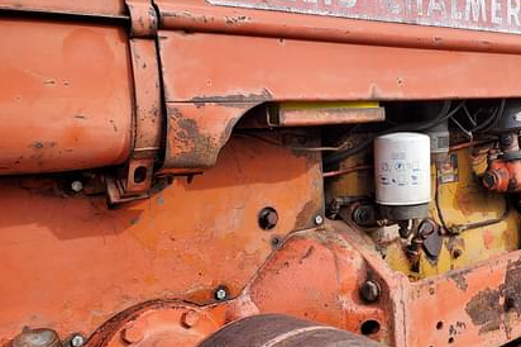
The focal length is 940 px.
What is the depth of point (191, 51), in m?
1.26
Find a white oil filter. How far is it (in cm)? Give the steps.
Pixel: (402, 169)
Opposite edges: (402, 132), (404, 204)
Size in the image = sqrt((404 - 402)^2 + (204 - 132)^2) = 72 px
Physical size ≈ 12.1 cm
Distance = focal length * physical size / size in the image = 940 * 12.1 / 72 = 158.0 cm
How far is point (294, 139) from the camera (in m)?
1.50
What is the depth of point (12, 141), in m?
1.14
